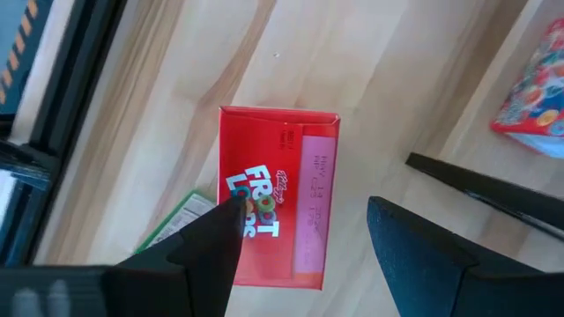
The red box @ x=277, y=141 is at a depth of 11 cm.
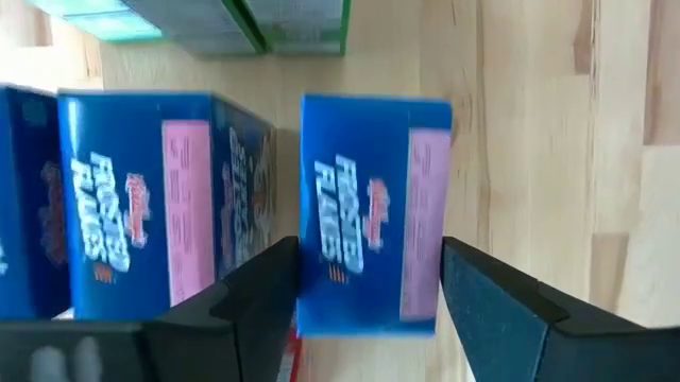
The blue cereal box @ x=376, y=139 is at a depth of 9 cm.
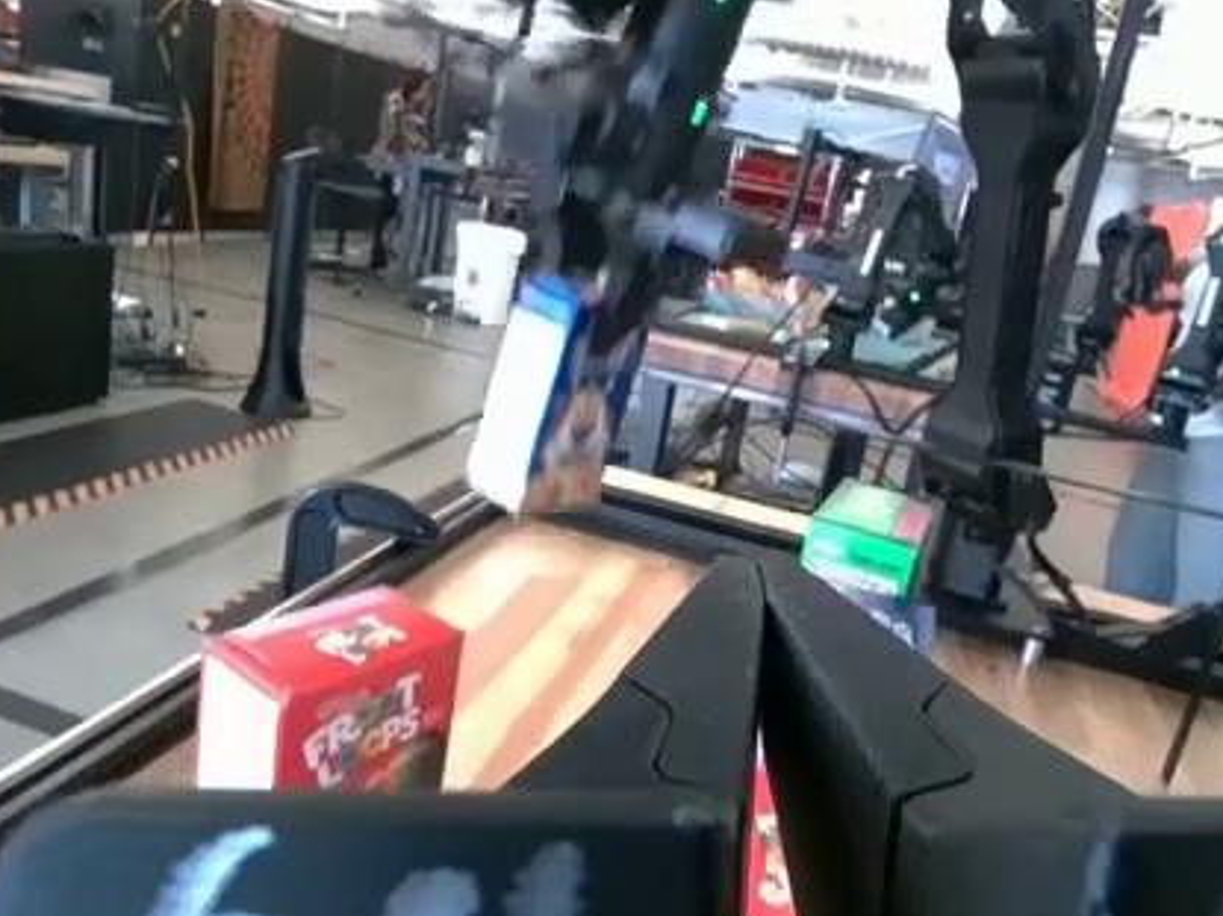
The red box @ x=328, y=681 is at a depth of 29 cm.
